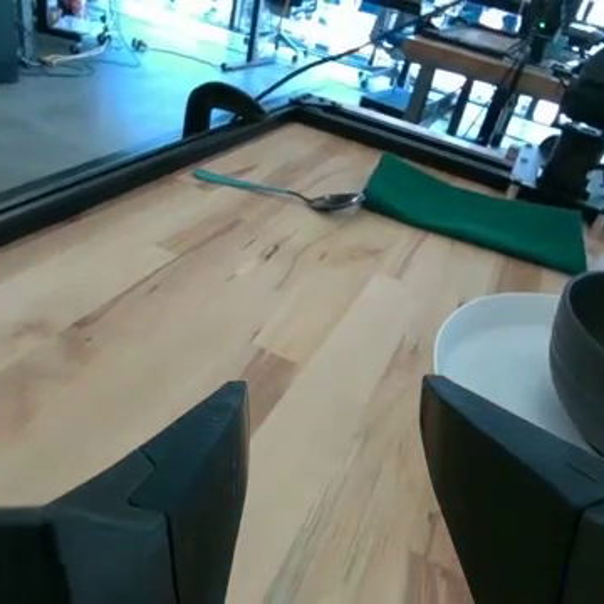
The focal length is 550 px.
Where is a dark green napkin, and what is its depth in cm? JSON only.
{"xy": [532, 232], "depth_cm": 56.2}
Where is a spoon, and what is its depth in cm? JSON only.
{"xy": [331, 202], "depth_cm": 52.9}
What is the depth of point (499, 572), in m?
0.08
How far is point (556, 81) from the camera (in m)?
1.77
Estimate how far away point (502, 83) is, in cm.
181.8
